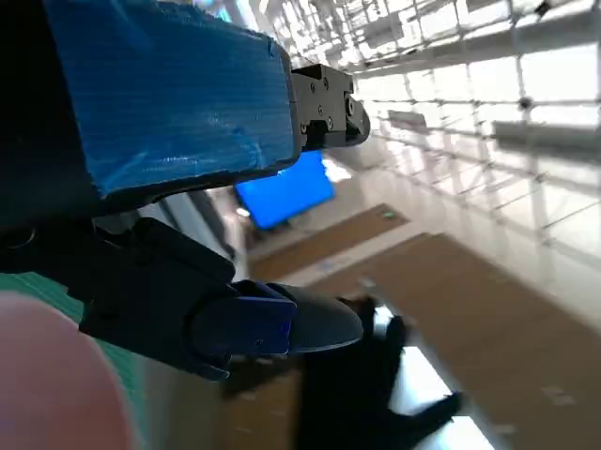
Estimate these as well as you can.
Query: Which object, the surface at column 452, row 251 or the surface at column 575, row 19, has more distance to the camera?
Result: surface at column 452, row 251
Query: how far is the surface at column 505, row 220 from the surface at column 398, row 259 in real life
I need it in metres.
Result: 1.1
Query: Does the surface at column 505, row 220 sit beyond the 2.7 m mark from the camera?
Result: yep
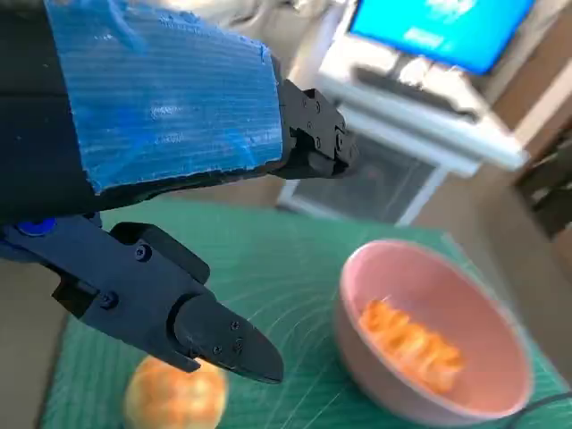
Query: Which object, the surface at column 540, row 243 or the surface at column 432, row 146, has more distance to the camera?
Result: surface at column 540, row 243
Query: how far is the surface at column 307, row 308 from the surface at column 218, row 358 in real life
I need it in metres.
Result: 0.3
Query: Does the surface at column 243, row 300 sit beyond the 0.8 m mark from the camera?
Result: nope
